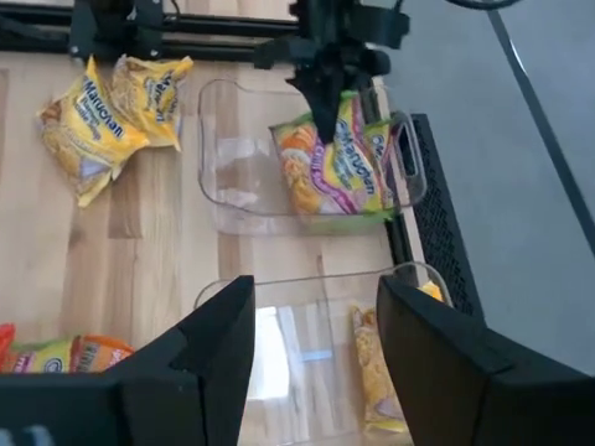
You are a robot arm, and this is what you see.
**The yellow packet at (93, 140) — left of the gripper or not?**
Yep.

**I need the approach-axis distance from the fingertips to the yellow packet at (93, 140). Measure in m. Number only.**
0.376

